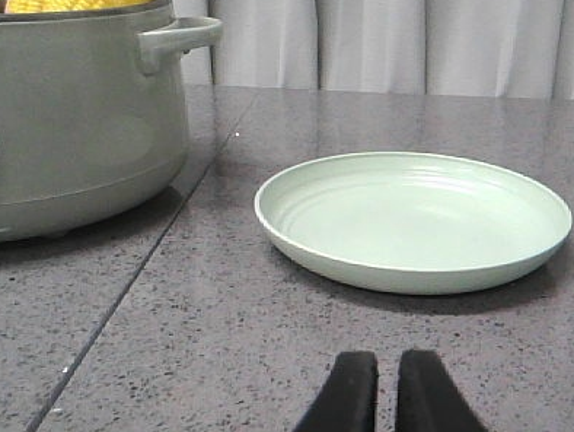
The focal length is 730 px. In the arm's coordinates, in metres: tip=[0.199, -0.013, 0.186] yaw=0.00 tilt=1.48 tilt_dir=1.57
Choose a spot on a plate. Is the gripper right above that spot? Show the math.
Plate: pixel (414, 224)
Spot straight below the gripper: below the image
Offset right in the image ≈ 0.027 m
Offset up in the image ≈ 0.335 m
Image right, in the arm's axes = (cos(yaw), sin(yaw)) = (cos(0.00), sin(0.00)) = (1.000, 0.000)
Image up, in the arm's axes = (-sin(yaw), cos(yaw)) = (0.000, 1.000)
Move = offset right * image right + offset up * image up = 0.027 * (1.000, 0.000) + 0.335 * (0.000, 1.000) = (0.027, 0.335) m
Target = tip + move = (0.199, -0.013) + (0.027, 0.335) = (0.226, 0.322) m
Length of the move = sqrt(0.027^2 + 0.335^2) = 0.336 m
Lined up (within 0.02 m)? 0.336 >= 0.02, so no
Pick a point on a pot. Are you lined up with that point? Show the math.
Pot: pixel (56, 111)
Spot straight below the gripper: below the image
Offset right in the image ≈ -0.175 m
Offset up in the image ≈ 0.288 m
Image right, in the arm's axes = (cos(yaw), sin(yaw)) = (cos(0.00), sin(0.00)) = (1.000, 0.000)
Image up, in the arm's axes = (-sin(yaw), cos(yaw)) = (0.000, 1.000)
Move = offset right * image right + offset up * image up = -0.175 * (1.000, 0.000) + 0.288 * (0.000, 1.000) = (-0.175, 0.288) m
Target = tip + move = (0.199, -0.013) + (-0.175, 0.288) = (0.024, 0.275) m
Length of the move = sqrt((-0.175)^2 + 0.288^2) = 0.337 m
Lined up (within 0.02 m)? 0.337 >= 0.02, so no
